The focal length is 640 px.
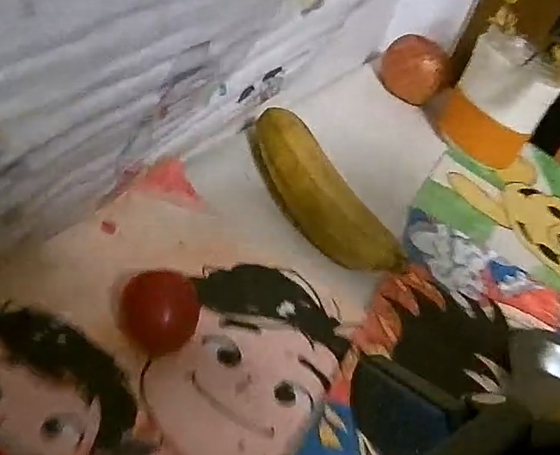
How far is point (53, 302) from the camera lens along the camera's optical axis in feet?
0.750

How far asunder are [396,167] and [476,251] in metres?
0.091

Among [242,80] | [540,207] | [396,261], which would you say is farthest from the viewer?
[540,207]

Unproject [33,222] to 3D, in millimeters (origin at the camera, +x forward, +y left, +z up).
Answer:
(193, 78, 1)

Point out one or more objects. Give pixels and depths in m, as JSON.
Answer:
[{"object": "small orange-and-white vase", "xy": [499, 105], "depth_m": 0.497}, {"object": "cartoon-printed cloth", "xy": [228, 410], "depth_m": 0.234}, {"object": "orange fruit", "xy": [413, 66], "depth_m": 0.547}, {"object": "yellow banana", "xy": [323, 195], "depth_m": 0.329}, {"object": "small red round fruit", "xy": [159, 311], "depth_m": 0.226}]

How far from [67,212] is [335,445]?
134 millimetres

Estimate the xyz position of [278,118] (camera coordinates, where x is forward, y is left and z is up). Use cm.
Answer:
(37.0, 0.0, 6.3)

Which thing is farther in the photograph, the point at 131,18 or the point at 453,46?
the point at 453,46

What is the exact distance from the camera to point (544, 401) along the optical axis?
1.015 feet

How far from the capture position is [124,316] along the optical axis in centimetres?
22.9

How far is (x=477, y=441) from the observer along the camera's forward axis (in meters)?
0.088

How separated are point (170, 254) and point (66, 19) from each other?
0.152m

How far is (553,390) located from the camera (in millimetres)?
320

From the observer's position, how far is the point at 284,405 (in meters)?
0.247

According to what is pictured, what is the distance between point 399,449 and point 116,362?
136 mm

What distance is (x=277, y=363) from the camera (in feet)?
0.862

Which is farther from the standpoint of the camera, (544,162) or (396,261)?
(544,162)

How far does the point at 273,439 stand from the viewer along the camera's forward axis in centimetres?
23.1
